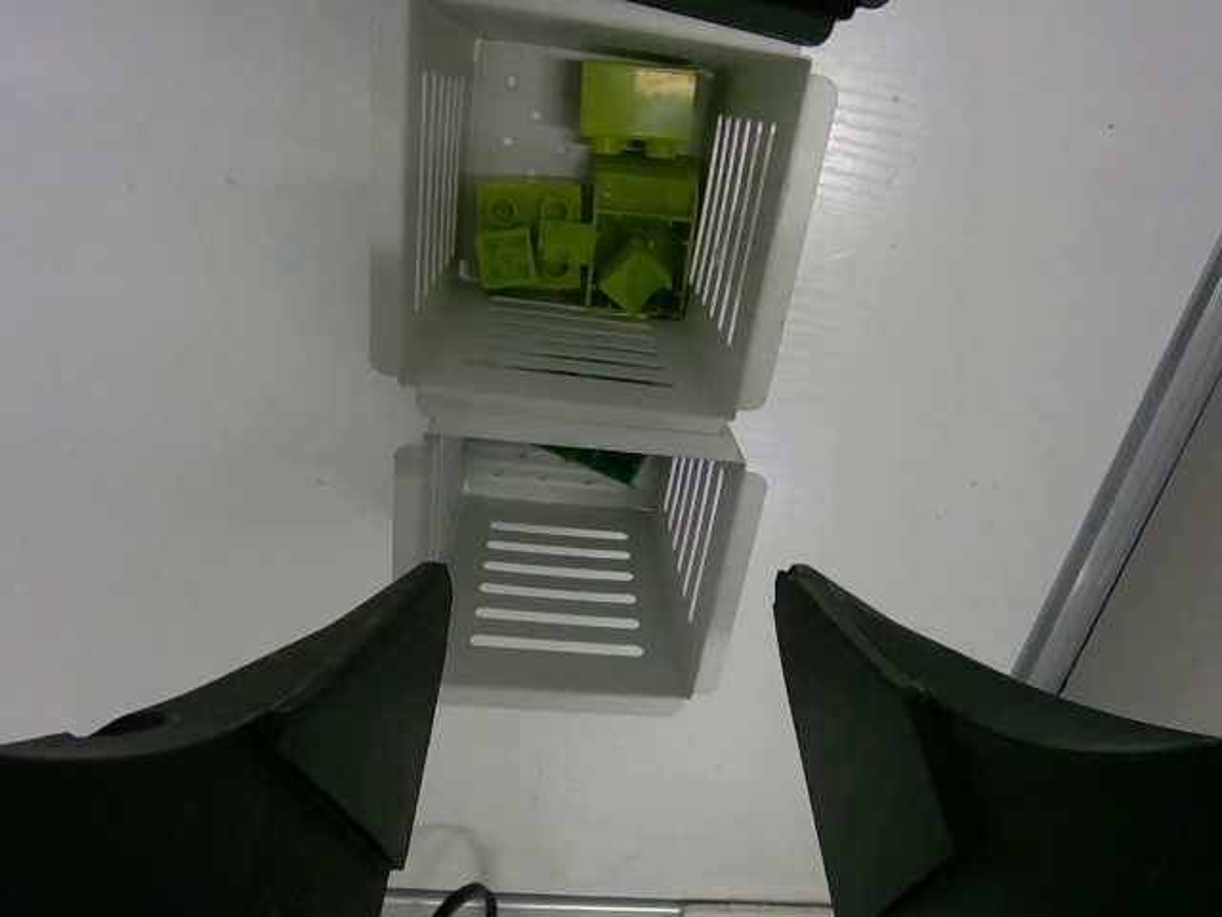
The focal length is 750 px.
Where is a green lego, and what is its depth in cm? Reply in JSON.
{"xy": [642, 104], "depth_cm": 20.8}
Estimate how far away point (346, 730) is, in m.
0.09
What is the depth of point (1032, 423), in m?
0.29
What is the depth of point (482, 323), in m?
0.21
